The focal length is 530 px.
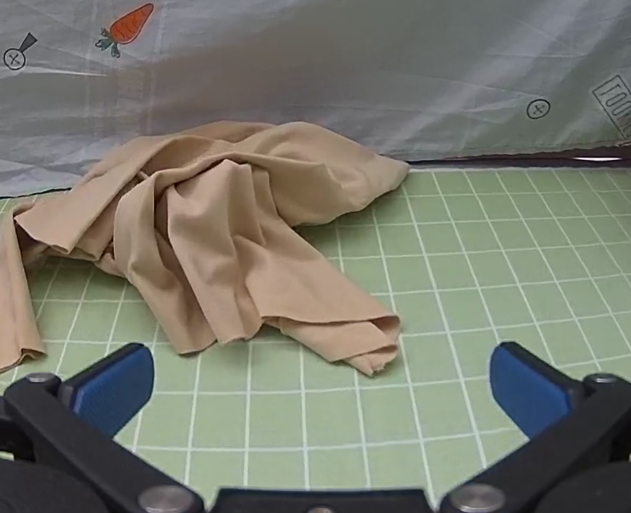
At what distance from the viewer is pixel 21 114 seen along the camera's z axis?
0.530m

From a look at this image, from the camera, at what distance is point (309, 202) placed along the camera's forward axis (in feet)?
1.499

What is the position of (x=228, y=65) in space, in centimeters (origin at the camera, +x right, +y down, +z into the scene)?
(-8.9, -19.2, 50.9)

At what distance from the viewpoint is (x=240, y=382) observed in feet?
1.200

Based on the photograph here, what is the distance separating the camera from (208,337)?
1.291 ft

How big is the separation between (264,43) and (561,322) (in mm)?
377

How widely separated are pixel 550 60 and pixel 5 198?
634mm

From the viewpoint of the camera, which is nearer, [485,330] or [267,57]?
[485,330]

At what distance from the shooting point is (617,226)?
49.9cm

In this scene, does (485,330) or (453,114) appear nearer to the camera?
(485,330)

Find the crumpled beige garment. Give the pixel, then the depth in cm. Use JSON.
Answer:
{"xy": [202, 247], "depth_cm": 39.3}

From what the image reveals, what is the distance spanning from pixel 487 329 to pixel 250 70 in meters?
0.339

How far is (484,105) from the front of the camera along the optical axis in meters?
0.539

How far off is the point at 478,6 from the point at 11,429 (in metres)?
0.525

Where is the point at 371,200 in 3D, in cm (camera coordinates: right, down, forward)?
(5.3, -5.3, 50.2)

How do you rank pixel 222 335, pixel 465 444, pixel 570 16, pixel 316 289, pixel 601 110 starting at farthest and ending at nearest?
pixel 601 110
pixel 570 16
pixel 316 289
pixel 222 335
pixel 465 444

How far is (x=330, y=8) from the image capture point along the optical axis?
1.532 feet

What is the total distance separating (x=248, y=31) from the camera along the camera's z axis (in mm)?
482
